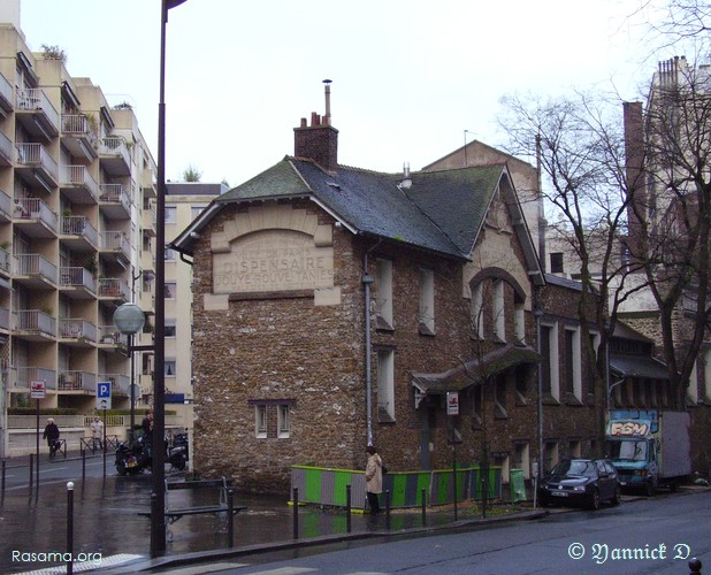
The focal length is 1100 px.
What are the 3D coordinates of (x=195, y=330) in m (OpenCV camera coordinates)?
(-4.57, 1.23, 31.30)

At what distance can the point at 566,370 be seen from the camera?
43594 millimetres

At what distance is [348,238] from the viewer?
1154 inches

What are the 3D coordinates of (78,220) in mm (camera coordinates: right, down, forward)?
(-14213, -3457, 56500)

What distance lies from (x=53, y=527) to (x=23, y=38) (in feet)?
128

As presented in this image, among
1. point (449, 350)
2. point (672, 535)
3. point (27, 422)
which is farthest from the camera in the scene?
point (27, 422)

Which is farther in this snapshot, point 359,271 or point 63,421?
point 63,421

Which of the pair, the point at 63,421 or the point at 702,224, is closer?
the point at 702,224

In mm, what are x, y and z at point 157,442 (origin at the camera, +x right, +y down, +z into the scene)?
(-3146, 2453, 17438)

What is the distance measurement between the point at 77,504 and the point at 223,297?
804cm

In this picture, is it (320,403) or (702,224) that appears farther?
(702,224)

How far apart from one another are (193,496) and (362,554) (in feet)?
37.7

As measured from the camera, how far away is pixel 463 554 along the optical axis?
16797 millimetres

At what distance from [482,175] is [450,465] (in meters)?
10.5

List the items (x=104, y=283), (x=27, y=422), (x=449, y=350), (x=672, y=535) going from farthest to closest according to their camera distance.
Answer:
(x=104, y=283)
(x=27, y=422)
(x=449, y=350)
(x=672, y=535)

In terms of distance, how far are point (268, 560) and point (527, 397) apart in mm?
23370

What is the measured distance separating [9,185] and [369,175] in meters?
20.3

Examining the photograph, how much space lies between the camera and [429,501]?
26.6 meters

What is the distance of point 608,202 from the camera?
37.3m

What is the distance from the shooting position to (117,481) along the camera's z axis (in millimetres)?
31547

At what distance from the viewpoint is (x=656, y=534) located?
19922mm

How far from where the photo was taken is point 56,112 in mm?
54969

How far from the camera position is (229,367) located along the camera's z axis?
30469 millimetres
